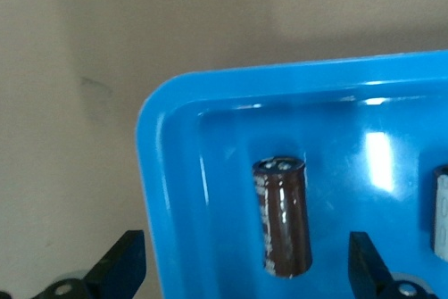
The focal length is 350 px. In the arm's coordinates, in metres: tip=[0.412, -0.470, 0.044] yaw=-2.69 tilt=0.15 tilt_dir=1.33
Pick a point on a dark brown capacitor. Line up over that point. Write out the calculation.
Dark brown capacitor: pixel (283, 215)
Where the gripper would land: (259, 205)
Error right in the picture ≈ 0.016 m
Error up in the picture ≈ 0.009 m (measured parallel to the ground, though from here the point appears below the landing spot)
Picture right, in the arm's axes = (cos(yaw), sin(yaw)) = (cos(-2.69), sin(-2.69)) = (-0.900, -0.436)
Picture up, in the arm's axes = (-sin(yaw), cos(yaw)) = (0.436, -0.900)
Move = error right * picture right + error up * picture up = 0.016 * (-0.900, -0.436) + 0.009 * (0.436, -0.900) = (-0.010, -0.015) m
Goal = tip + move = (0.412, -0.470) + (-0.010, -0.015) = (0.402, -0.485) m
Length of the move = sqrt((-0.010)^2 + (-0.015)^2) = 0.018 m
Lined up already (within 0.02 m)? 0.018 < 0.02, so yes
